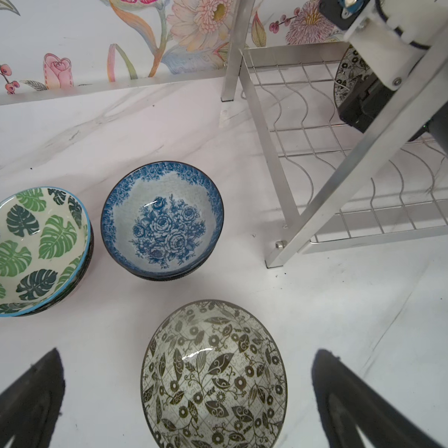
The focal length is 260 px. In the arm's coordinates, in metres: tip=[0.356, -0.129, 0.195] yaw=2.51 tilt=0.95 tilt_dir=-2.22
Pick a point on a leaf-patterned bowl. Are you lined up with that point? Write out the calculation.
Leaf-patterned bowl: pixel (213, 371)
Spot straight below the gripper: (185, 363)
Error right in the picture ≈ 0.026 m
Error up in the picture ≈ -0.006 m
Picture right, in the arm's axes = (cos(yaw), sin(yaw)) = (cos(2.51), sin(2.51)) = (-0.807, 0.590)
Picture up, in the arm's axes = (-sin(yaw), cos(yaw)) = (-0.590, -0.807)
Move = error right * picture right + error up * picture up = 0.026 * (-0.807, 0.590) + (-0.006) * (-0.590, -0.807) = (-0.017, 0.020) m
Goal = tip + move = (0.356, -0.129) + (-0.017, 0.020) = (0.339, -0.109) m
Distance to move = sqrt((-0.017)^2 + 0.020^2) = 0.026 m
Lined up (within 0.02 m)? 0.026 >= 0.02, so no
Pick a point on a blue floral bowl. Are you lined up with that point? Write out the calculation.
Blue floral bowl: pixel (162, 215)
Spot straight below the gripper: (185, 363)
Error right in the picture ≈ -0.026 m
Error up in the picture ≈ 0.141 m
Picture right, in the arm's axes = (cos(yaw), sin(yaw)) = (cos(2.51), sin(2.51)) = (-0.807, 0.590)
Picture up, in the arm's axes = (-sin(yaw), cos(yaw)) = (-0.590, -0.807)
Move = error right * picture right + error up * picture up = -0.026 * (-0.807, 0.590) + 0.141 * (-0.590, -0.807) = (-0.062, -0.129) m
Goal = tip + move = (0.356, -0.129) + (-0.062, -0.129) = (0.294, -0.258) m
Distance to move = sqrt((-0.062)^2 + (-0.129)^2) = 0.143 m
Lined up (within 0.02 m)? 0.143 >= 0.02, so no
